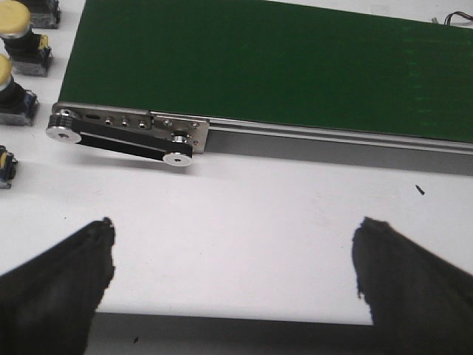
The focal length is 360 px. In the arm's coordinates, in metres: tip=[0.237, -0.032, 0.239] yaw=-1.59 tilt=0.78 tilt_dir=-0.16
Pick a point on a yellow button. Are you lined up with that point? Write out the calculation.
Yellow button: pixel (5, 64)
Going straight down, the gripper lands at: (191, 301)
Offset right in the picture ≈ -0.173 m
Offset up in the picture ≈ 0.180 m
Picture right, in the arm's axes = (cos(yaw), sin(yaw)) = (cos(-1.59), sin(-1.59)) = (-0.019, -1.000)
Picture up, in the arm's axes = (-sin(yaw), cos(yaw)) = (1.000, -0.019)
Move = offset right · picture right + offset up · picture up = -0.173 · (-0.019, -1.000) + 0.180 · (1.000, -0.019) = (0.183, 0.170) m
Goal = tip + move = (0.237, -0.032) + (0.183, 0.170) = (0.420, 0.138) m
Distance to move = √(0.183² + 0.170²) = 0.250 m
Lined up (within 0.02 m)? 0.250 ≥ 0.02, so no
